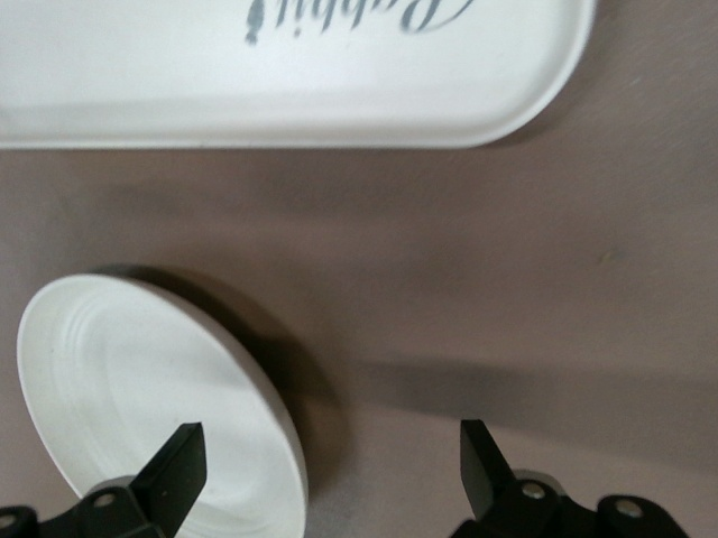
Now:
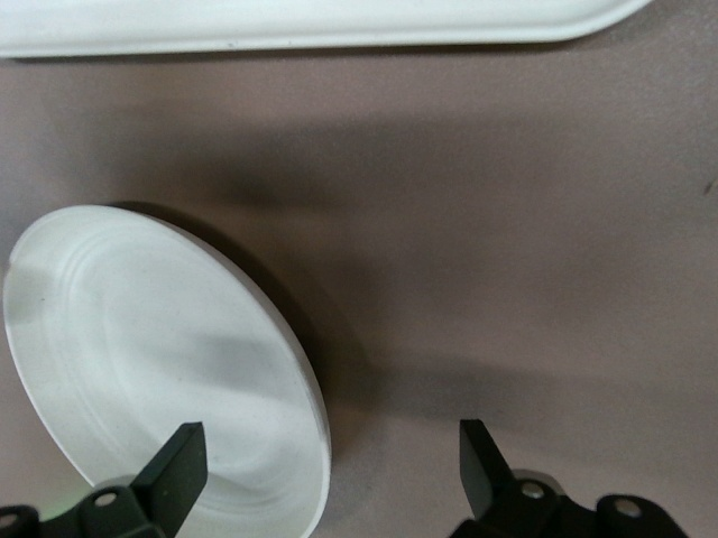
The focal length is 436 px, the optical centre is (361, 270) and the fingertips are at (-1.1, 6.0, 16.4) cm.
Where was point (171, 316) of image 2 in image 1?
[161, 358]
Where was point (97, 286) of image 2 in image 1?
[100, 336]
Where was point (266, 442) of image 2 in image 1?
[252, 477]
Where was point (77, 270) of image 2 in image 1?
[82, 324]
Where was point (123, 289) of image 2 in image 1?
[122, 338]
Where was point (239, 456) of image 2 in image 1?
[231, 489]
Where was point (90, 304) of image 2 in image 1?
[94, 351]
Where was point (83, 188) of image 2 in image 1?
[86, 252]
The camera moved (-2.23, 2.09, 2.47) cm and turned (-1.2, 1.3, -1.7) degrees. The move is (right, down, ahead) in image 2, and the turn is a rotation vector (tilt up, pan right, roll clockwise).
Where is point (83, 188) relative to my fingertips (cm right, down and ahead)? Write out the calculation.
In image 1: (86, 252)
Lens distortion: small
Corrected for the turn = (86, 252) rotated by (1.2, -1.3, 1.7) degrees = (72, 234)
Parallax in y = 234 - 188 = 46 px
Pixels from centre = 234 - 270 = -36 px
Depth = (focal length · move down - pixels from centre · move ahead) / parallax = (436 · 2.09 - (-36) · 2.47) / 46 = (911.24 - (-88.92)) / 46 = 1000.16 / 46 = 21.7 cm
Right of the camera ≈ -14.0 cm
Down from the camera ≈ -4.1 cm
Offset = (right, down, depth) - fingertips = (-14.0, -4.1, 21.7) - (-1.1, 6.0, 16.4) = (-12.9, -10.1, 5.3) cm
Between the fingers? no
